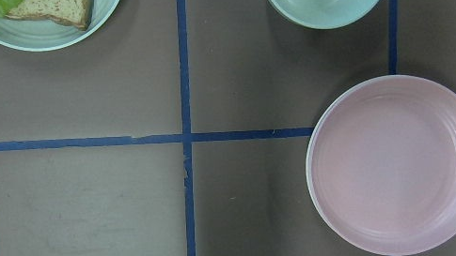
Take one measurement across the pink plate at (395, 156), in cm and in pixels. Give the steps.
True span ≈ 20.2 cm
Edge pixels: (395, 75), (395, 254)
Span in the image = 254 - 75 = 179 px
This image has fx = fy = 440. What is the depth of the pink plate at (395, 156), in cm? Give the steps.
Depth = focal length · true span / span in the image = 440 · 20.2 / 179 = 49.7 cm
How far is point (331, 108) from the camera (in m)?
0.473
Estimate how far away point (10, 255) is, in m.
0.512
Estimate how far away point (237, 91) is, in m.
0.502
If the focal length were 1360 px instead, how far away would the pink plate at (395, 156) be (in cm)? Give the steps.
Depth = focal length · true span / span in the image = 1360 · 20.2 / 179 = 153.5 cm
